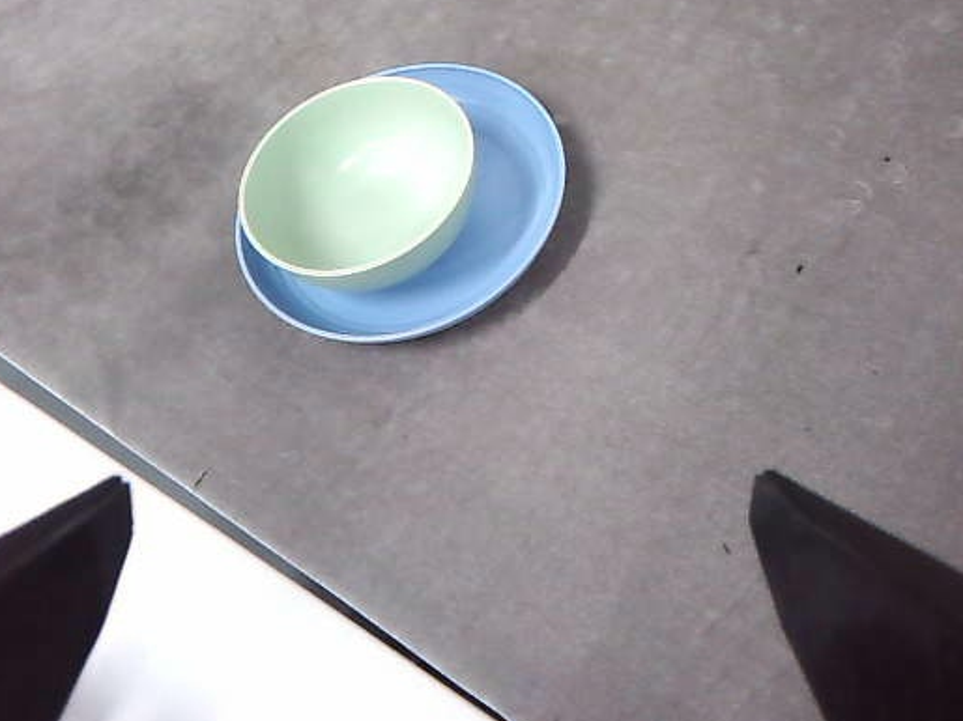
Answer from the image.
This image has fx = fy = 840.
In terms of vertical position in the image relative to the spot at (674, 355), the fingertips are further down.
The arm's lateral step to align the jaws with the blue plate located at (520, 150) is 2 inches to the right.
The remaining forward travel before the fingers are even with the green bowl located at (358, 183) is 16 inches.
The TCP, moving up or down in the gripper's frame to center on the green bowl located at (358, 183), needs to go 2 inches down.
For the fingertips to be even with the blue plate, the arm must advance 15 inches.
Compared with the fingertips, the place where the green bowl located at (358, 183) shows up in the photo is higher.
